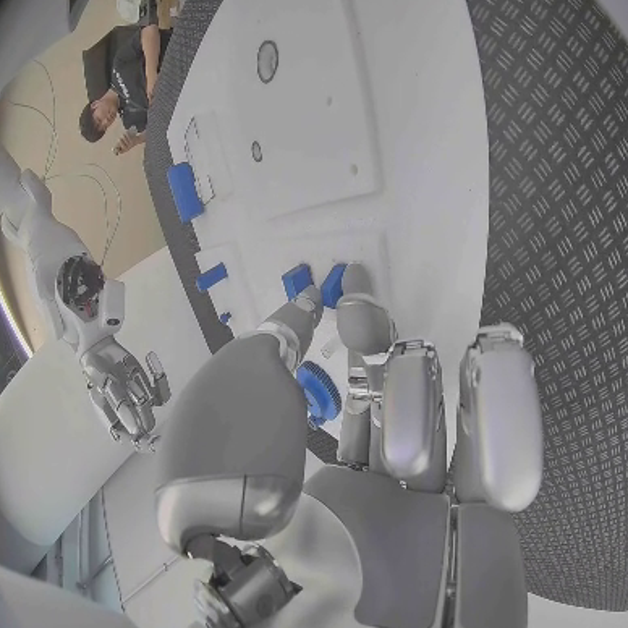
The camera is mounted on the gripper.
Looking through the camera, the spot at pixel [408, 191] is about 3.6 inches away.
Looking through the camera, the spot at pixel [449, 157] is about 2.9 inches away.
Looking through the camera, the spot at pixel [185, 193] is about 9.5 inches away.
Looking through the camera, the spot at pixel [241, 300] is about 10.1 inches away.
Looking through the camera, the spot at pixel [201, 214] is about 11.0 inches away.
Looking through the camera, the spot at pixel [384, 99] is about 3.1 inches away.
